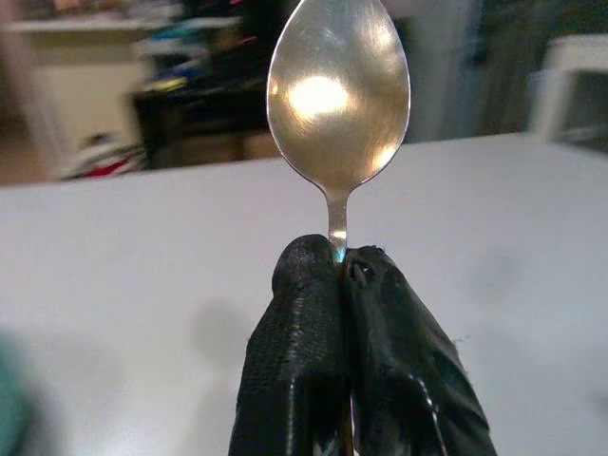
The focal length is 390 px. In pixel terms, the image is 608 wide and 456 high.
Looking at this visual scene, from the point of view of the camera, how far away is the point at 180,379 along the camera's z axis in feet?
0.857

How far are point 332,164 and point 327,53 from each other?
1.30 inches

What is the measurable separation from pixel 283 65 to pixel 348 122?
2.7cm

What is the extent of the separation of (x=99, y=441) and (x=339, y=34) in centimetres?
24.8

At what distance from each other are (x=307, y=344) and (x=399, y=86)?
0.083 meters

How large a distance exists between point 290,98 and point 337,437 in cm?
9.2

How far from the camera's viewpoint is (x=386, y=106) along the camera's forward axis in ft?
0.373

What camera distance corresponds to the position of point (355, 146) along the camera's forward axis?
11.6cm

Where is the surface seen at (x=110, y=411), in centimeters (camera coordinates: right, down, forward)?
(-12.2, 11.5, 23.9)

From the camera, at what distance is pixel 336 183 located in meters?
0.118

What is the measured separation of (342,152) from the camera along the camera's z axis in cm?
11.7

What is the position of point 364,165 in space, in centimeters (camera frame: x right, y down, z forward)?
(1.7, -1.8, 11.6)

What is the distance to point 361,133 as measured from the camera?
4.54 inches

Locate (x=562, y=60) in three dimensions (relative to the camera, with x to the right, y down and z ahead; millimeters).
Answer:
(582, -380, 877)

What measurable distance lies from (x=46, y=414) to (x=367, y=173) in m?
0.252

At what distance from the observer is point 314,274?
0.079 meters

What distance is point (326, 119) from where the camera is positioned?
0.380ft

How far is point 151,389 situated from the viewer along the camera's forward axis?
254 millimetres
